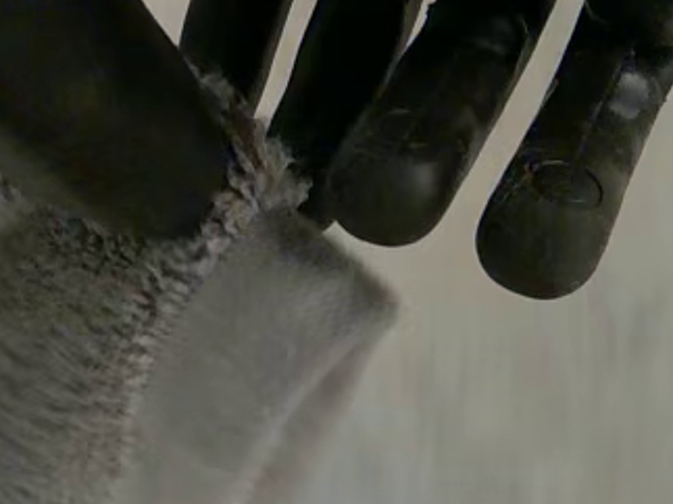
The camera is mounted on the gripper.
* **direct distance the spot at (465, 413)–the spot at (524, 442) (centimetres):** 5
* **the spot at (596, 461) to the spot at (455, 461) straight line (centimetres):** 11
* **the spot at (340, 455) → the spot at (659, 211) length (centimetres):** 33
